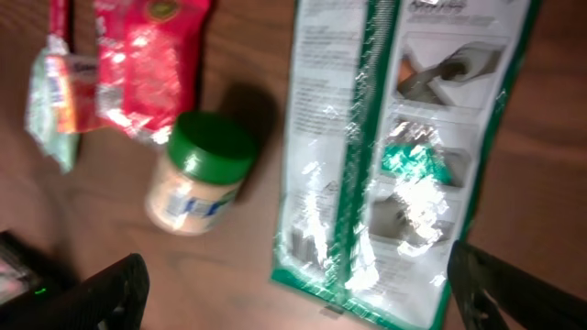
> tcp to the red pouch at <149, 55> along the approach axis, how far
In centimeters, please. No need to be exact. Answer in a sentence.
Projected onto the approach axis, the distance from the fingertips to the red pouch at <149, 55> comes to 18 centimeters.
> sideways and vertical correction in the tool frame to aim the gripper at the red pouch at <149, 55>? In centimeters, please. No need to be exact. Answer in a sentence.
To line the gripper up with the red pouch at <149, 55> in its own frame, it should move 12 centimeters to the left and 5 centimeters up.
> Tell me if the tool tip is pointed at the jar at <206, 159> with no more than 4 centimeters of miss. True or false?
false
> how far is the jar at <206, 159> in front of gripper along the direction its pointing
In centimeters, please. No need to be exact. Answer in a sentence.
Projected onto the approach axis, the distance from the fingertips to the jar at <206, 159> comes to 12 centimeters.
